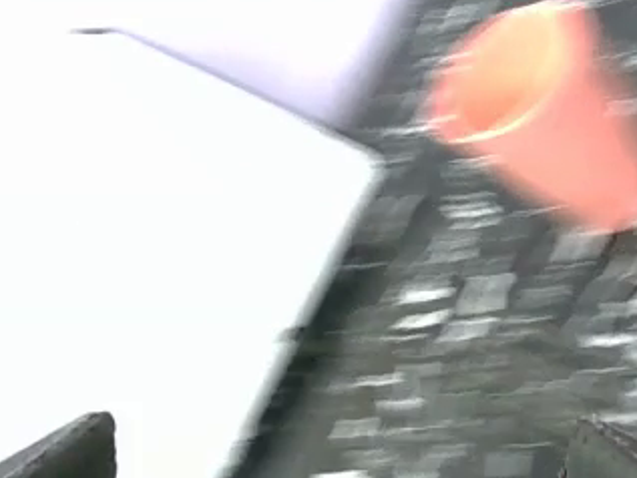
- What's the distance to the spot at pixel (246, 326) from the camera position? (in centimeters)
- 65.1 centimeters
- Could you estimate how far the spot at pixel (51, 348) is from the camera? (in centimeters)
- 66.9 centimeters
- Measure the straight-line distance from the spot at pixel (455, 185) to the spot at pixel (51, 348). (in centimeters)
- 36.4 centimeters
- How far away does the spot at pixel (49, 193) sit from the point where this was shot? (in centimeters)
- 69.8 centimeters
